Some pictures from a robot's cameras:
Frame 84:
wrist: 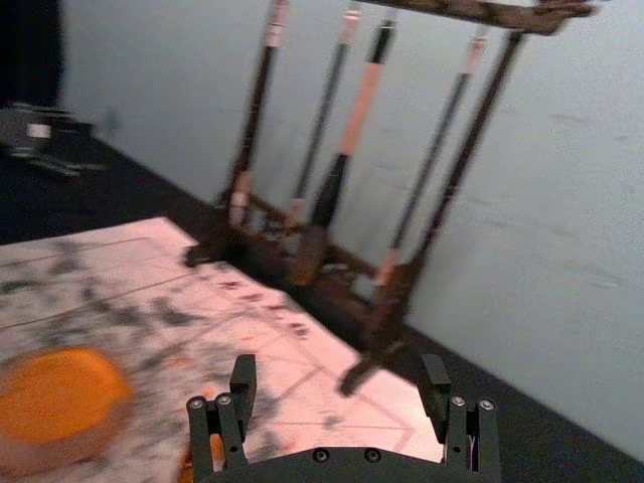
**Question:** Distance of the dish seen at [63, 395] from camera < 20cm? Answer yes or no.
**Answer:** no

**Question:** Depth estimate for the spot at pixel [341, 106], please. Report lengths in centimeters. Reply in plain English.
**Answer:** Somewhere near 51.6cm.

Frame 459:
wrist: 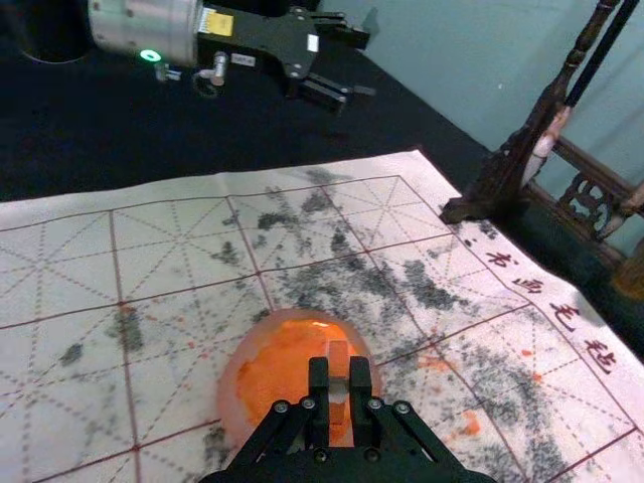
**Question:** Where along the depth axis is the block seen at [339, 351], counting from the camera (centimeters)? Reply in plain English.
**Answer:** Somewhere near 15.6cm.

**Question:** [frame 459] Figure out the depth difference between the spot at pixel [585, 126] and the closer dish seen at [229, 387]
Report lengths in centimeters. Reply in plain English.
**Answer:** Estimated 18.8cm.

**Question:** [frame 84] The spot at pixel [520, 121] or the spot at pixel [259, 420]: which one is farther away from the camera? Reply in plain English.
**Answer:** The spot at pixel [520, 121] is the farther one.

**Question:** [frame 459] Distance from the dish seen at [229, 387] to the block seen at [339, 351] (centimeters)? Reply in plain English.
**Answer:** About 10.1cm.

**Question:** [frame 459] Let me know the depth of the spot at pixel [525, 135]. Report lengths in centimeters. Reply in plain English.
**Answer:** Depth: 34.1cm.

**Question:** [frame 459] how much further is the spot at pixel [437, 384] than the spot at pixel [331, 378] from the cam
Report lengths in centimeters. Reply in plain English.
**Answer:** Close to 10.9cm.

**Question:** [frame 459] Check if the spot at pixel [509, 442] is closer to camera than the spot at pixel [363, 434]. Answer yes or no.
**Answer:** no

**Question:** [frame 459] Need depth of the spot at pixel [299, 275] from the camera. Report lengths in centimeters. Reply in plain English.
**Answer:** Roughly 31.6cm from the viewpoint.

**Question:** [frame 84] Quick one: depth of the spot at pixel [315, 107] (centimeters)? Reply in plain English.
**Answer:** The spot at pixel [315, 107] sits about 54.0cm away.

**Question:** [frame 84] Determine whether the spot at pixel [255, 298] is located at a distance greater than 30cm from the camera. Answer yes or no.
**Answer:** yes

